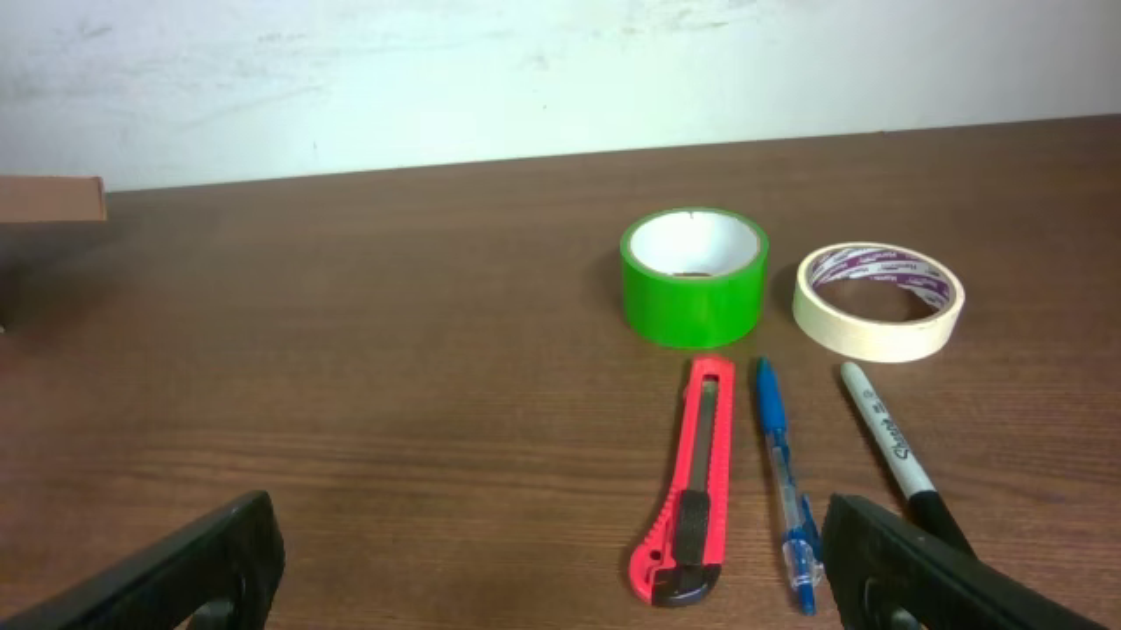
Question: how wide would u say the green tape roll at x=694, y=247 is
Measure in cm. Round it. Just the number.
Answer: 8

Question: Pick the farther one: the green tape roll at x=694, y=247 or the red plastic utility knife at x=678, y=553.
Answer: green tape roll

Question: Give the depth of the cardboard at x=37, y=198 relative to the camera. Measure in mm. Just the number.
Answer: 540

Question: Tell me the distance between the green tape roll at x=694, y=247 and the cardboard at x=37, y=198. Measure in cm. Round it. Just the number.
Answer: 61

